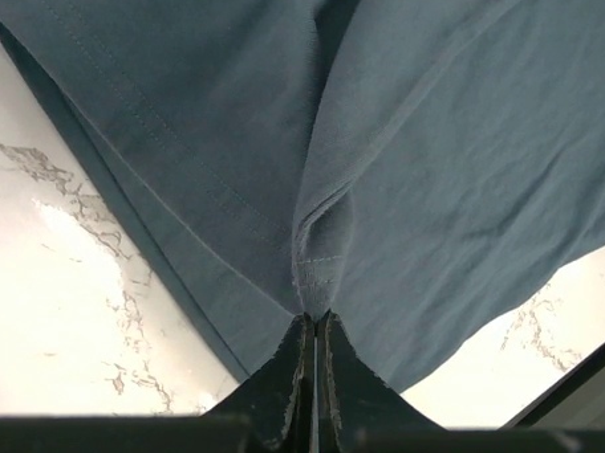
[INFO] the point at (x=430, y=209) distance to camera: 0.32m
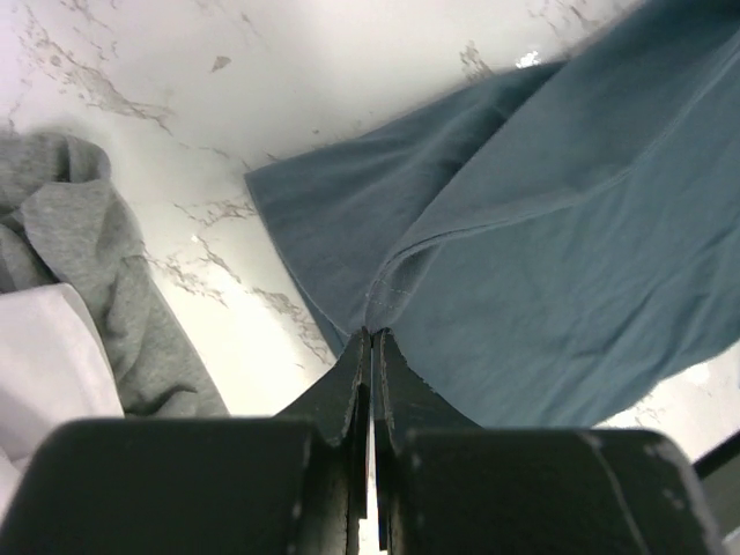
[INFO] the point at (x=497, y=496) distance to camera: 0.03m
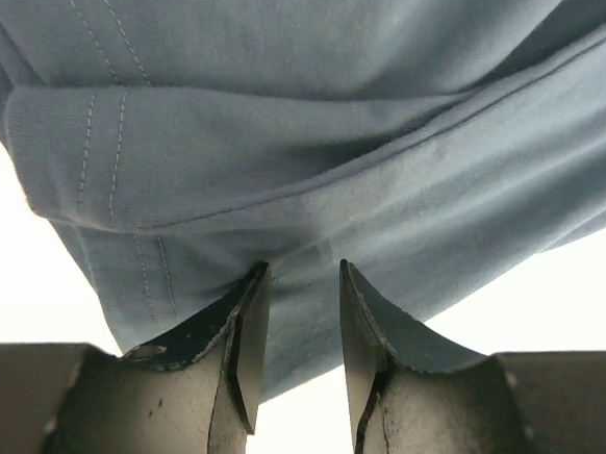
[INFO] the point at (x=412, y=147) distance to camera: 0.11m
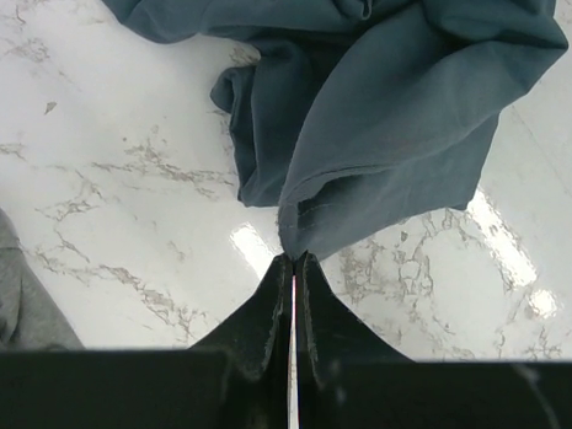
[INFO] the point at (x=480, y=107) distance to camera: 0.29m
